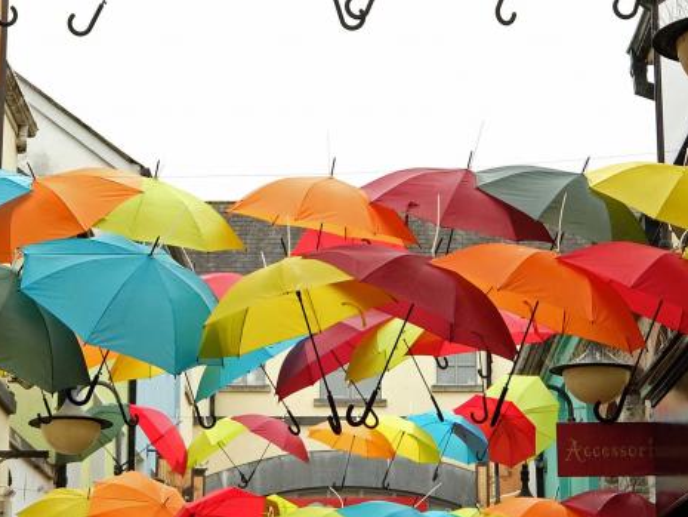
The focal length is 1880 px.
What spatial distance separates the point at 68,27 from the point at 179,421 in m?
25.5

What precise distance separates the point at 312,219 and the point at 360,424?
5.25 ft

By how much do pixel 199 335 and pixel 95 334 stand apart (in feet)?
2.15

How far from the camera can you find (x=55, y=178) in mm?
9803

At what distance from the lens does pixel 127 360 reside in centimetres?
1138

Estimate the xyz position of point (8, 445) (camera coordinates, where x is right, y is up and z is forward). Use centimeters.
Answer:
(-313, -174, 1760)

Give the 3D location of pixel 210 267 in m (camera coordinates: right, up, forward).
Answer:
(-2.83, -0.19, 40.03)

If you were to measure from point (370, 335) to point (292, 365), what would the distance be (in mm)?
533

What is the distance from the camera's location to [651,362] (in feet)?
48.7

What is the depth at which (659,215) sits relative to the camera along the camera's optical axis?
29.3ft

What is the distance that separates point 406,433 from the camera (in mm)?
16212

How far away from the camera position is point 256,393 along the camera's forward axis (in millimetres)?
37158

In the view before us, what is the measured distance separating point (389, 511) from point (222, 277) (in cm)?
581

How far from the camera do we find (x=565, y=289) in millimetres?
9403

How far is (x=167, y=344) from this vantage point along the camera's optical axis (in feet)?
30.7

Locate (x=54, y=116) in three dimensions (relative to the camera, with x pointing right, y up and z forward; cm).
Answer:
(-395, 193, 2579)

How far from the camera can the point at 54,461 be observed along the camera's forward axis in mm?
19637

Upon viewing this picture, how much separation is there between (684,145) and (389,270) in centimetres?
350
